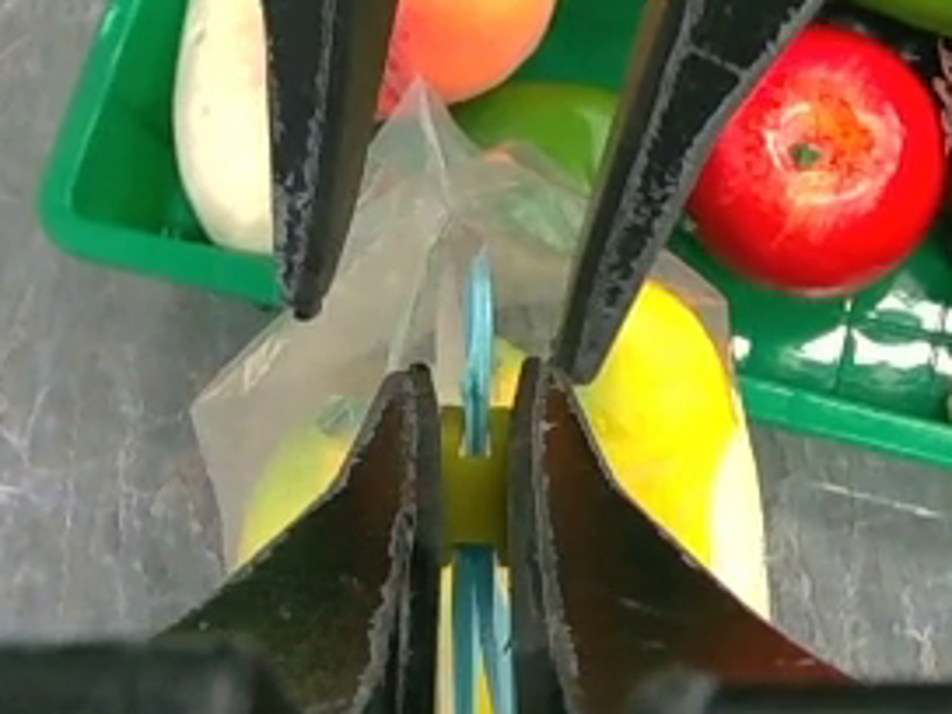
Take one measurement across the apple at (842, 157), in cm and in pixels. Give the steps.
Real size: about 7.4 cm
Edges: (746, 277), (913, 70)
Apparent size = sqrt((913 - 746)^2 + (277 - 70)^2) = 266 px
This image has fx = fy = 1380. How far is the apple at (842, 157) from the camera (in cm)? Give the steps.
Depth = focal length * real size / apparent size = 1380 * 7.4 / 266 = 38.4 cm
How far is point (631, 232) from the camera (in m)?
0.142
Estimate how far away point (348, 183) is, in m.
0.150
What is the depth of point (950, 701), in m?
0.033
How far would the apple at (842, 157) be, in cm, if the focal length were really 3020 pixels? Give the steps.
Depth = focal length * real size / apparent size = 3020 * 7.4 / 266 = 84.0 cm
